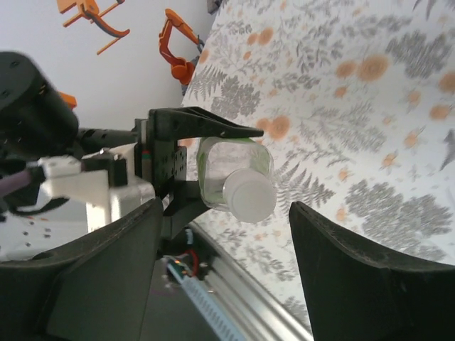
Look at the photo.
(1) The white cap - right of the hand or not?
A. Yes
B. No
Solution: A
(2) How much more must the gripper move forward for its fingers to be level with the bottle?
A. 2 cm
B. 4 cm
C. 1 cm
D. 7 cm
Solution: A
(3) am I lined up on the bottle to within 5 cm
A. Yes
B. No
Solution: A
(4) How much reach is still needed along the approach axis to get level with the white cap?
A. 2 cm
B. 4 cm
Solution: A
